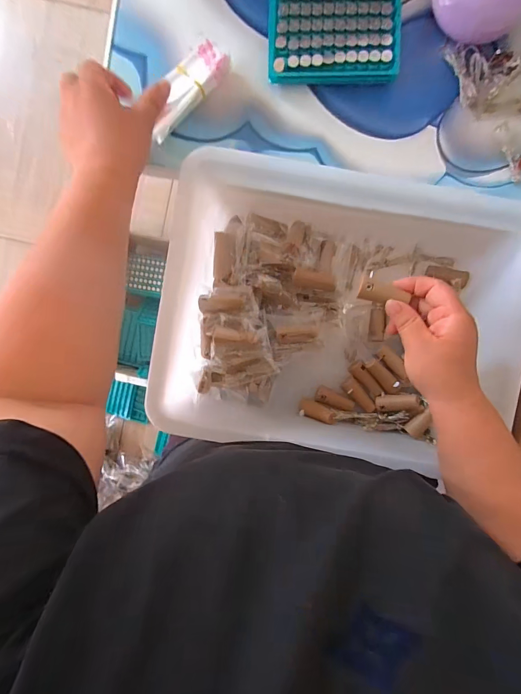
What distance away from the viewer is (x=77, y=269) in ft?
0.939

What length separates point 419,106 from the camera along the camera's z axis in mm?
382

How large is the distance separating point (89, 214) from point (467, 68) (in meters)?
0.403

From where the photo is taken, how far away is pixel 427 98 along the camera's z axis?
37.9cm

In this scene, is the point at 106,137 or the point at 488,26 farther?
the point at 488,26

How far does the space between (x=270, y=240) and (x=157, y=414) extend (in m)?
0.233

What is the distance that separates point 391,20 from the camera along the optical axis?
36.5 centimetres

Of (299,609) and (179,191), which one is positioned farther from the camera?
(179,191)

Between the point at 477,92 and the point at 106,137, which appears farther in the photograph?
the point at 477,92

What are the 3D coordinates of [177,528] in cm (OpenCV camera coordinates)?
(-4.8, 10.6, 19.8)

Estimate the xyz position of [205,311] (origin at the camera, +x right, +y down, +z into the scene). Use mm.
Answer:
(-62, -38, 405)

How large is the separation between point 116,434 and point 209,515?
806 mm

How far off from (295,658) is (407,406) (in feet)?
1.049

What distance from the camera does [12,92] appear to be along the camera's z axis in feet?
3.166

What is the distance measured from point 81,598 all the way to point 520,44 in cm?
60.0

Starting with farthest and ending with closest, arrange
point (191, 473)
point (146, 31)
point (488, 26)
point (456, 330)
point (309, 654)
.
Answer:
1. point (146, 31)
2. point (488, 26)
3. point (456, 330)
4. point (191, 473)
5. point (309, 654)

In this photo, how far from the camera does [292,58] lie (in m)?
0.369

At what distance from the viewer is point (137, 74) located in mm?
401

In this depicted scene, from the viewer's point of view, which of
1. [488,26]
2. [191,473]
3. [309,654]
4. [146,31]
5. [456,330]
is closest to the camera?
[309,654]

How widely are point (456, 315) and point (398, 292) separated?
0.054 metres

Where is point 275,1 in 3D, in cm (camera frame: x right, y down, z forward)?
(1.7, -34.8, 37.8)

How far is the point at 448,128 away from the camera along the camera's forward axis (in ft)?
1.234

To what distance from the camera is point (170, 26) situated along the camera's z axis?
1.351ft
